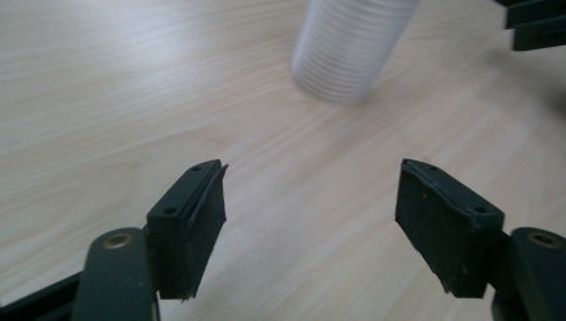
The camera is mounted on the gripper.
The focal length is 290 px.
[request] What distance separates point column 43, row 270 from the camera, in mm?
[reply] 131
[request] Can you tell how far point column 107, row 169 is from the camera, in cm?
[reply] 16
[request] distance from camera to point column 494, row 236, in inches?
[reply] 3
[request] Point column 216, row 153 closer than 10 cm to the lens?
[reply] No.
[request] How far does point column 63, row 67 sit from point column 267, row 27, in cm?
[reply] 17
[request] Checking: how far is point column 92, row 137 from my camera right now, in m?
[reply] 0.17
